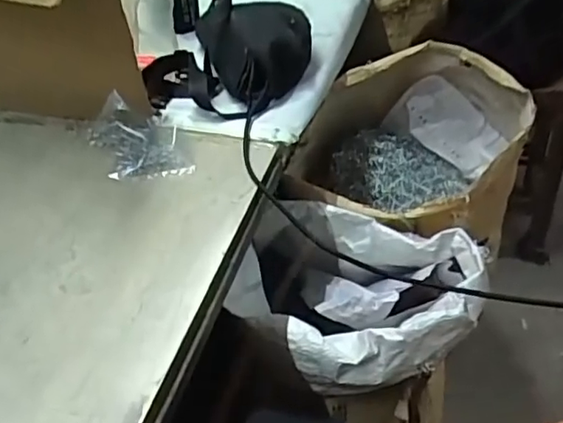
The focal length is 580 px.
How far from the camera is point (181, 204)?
62.7 cm

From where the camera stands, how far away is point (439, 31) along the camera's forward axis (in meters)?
1.425

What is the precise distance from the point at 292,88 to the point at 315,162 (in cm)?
26.3

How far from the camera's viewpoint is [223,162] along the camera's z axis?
685mm

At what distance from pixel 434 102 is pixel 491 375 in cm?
75.1

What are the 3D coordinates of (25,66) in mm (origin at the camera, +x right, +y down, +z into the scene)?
(-336, -190, 765)

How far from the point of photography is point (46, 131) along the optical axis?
0.748 meters

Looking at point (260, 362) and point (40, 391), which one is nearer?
point (40, 391)

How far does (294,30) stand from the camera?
0.842 meters

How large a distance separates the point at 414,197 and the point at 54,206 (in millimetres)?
570

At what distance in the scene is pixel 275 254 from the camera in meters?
0.903

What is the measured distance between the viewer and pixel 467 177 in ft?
3.433

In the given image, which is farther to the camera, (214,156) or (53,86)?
(53,86)

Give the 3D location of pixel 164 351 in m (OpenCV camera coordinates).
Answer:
(-0.095, 0.114, 0.474)

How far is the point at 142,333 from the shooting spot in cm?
49.3

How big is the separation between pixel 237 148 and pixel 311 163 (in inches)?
14.49

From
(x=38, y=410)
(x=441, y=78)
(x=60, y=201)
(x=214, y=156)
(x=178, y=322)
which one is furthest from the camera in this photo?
(x=441, y=78)

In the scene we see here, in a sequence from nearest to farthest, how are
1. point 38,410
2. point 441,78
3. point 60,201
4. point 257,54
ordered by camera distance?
1. point 38,410
2. point 60,201
3. point 257,54
4. point 441,78

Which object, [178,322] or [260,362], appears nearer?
[178,322]

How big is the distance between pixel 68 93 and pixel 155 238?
0.317m

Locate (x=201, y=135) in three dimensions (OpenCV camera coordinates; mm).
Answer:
(-99, -95, 727)

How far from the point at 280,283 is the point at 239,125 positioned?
24.9 cm

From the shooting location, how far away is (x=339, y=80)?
0.959 m
